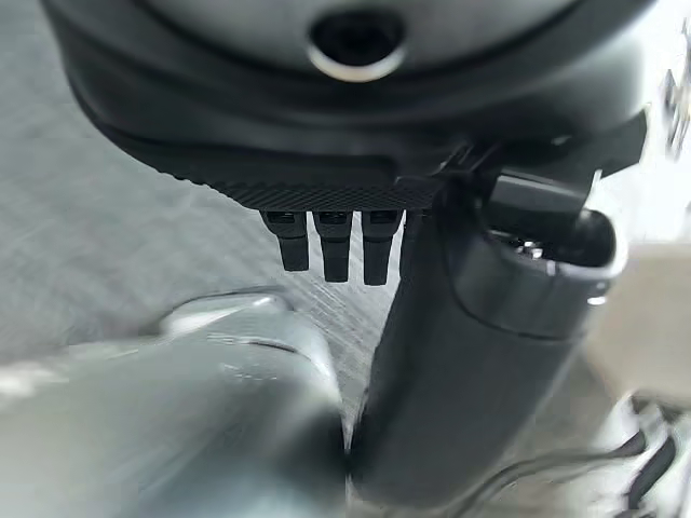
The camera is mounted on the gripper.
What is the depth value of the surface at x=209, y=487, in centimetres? Maybe 6.1 cm.
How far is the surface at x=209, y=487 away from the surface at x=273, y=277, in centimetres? Looks like 58.9 cm.
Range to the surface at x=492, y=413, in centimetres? Looks like 6.5 cm.
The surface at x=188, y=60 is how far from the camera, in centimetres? Roughly 4.2 cm.
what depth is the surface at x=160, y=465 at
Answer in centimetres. That's 6.4 cm.
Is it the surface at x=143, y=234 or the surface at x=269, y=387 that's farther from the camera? I think the surface at x=143, y=234.
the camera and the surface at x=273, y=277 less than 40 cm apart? No
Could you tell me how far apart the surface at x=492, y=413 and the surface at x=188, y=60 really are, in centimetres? Looks like 7.8 cm.
